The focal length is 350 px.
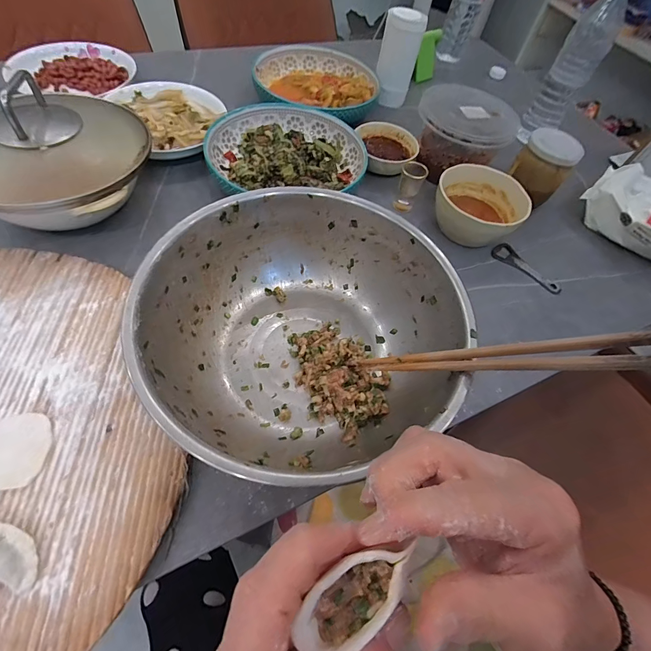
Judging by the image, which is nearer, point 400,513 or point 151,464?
point 400,513

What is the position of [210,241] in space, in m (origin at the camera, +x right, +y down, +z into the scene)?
(-0.112, -0.081, 0.336)

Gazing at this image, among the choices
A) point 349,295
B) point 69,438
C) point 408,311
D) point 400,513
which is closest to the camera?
point 400,513

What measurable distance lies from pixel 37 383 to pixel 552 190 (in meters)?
0.650

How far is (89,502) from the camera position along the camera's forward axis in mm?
262

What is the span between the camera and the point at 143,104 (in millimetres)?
520

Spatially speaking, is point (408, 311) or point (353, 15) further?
point (353, 15)

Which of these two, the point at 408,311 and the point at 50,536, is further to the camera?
the point at 408,311

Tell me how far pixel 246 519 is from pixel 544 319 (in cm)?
39.3

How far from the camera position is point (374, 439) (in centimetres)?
29.0

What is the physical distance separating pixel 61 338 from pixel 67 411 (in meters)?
0.074

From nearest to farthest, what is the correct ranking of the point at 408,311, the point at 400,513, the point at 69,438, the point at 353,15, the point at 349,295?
the point at 400,513
the point at 69,438
the point at 408,311
the point at 349,295
the point at 353,15

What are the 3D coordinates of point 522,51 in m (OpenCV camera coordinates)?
(0.860, -1.193, 1.514)

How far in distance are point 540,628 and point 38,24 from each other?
1.284 meters

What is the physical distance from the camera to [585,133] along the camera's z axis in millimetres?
679

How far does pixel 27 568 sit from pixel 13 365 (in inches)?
6.51

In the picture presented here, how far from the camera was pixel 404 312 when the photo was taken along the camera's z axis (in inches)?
14.34

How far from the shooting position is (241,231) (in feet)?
1.161

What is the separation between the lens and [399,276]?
364mm

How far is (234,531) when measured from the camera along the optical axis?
0.276 metres

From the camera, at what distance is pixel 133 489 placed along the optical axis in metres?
0.269

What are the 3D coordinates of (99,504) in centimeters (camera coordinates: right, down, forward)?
(-17.0, 13.5, 26.1)

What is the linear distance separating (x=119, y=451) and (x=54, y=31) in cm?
106.3
